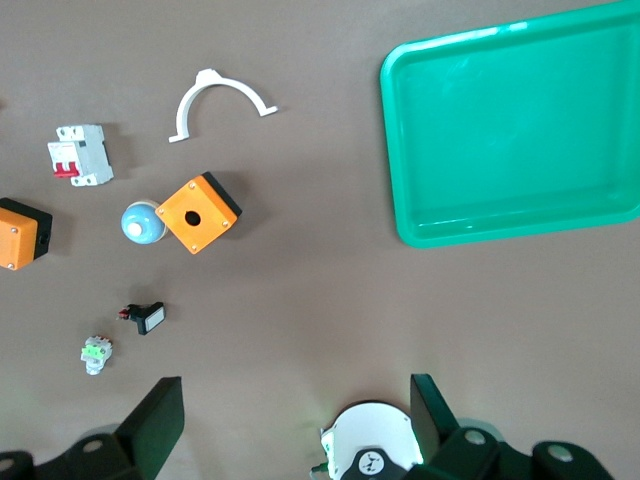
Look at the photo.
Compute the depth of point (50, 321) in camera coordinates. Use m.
0.660 meters
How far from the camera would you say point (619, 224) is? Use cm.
53.5 centimeters
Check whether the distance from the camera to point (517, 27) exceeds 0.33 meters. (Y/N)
Y
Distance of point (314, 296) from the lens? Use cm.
60.9 centimeters
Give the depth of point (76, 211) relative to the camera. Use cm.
58.1 centimeters
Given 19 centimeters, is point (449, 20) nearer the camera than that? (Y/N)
N
